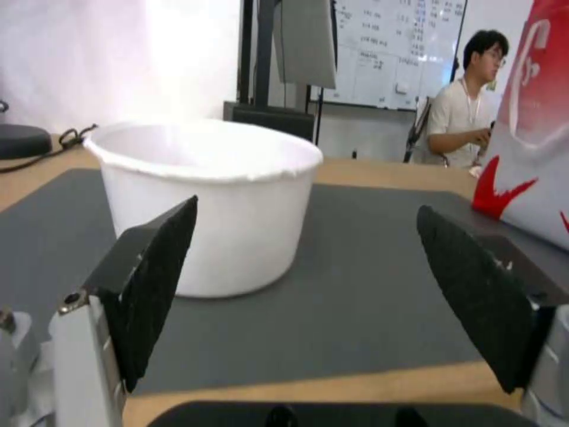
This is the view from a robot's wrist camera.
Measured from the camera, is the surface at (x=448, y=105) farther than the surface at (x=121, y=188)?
Yes
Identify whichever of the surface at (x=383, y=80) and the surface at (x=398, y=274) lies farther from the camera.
surface at (x=383, y=80)
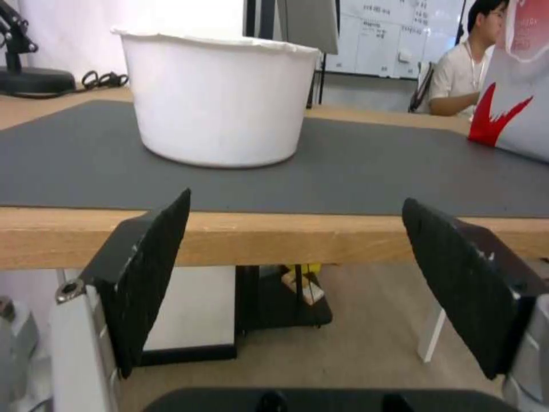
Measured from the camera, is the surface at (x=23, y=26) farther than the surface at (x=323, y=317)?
No
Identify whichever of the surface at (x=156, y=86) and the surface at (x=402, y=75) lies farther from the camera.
surface at (x=402, y=75)
